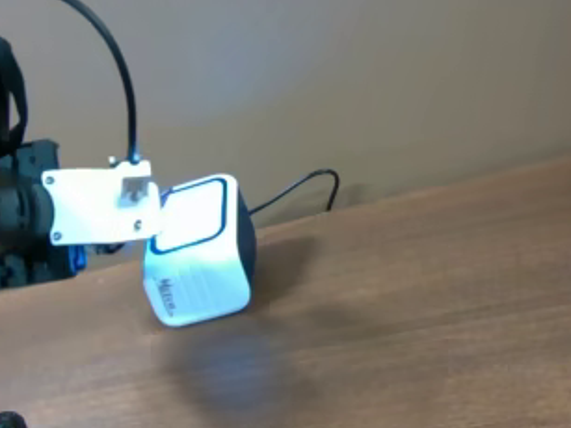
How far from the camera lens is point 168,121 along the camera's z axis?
0.648 meters

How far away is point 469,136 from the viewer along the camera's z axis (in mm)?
603

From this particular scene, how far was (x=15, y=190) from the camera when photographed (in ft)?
1.224

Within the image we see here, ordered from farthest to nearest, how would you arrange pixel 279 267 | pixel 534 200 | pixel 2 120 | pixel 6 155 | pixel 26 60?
pixel 26 60 > pixel 279 267 > pixel 534 200 > pixel 6 155 > pixel 2 120

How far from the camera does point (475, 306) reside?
41.5 centimetres

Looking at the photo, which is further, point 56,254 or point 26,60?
point 26,60

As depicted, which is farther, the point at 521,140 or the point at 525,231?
the point at 521,140

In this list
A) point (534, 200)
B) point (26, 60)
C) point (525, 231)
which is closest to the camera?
point (525, 231)

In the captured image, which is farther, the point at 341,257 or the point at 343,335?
the point at 341,257

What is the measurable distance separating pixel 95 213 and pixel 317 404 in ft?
0.647

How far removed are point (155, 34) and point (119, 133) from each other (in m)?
0.116

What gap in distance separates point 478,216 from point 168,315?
28.6 cm

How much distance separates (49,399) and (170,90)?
0.316 m

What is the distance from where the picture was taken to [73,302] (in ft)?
2.193

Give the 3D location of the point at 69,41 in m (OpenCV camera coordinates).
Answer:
(-0.217, -0.174, 0.625)

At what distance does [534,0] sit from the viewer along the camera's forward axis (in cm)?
53.7

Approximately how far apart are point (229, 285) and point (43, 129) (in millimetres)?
309

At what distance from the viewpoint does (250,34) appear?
593mm

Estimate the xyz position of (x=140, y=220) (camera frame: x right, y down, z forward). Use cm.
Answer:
(-10.3, 0.5, 43.9)

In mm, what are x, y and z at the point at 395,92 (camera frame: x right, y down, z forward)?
(110, -121, 596)

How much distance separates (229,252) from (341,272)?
0.098 metres

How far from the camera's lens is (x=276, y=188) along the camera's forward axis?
664mm

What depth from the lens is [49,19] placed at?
619mm
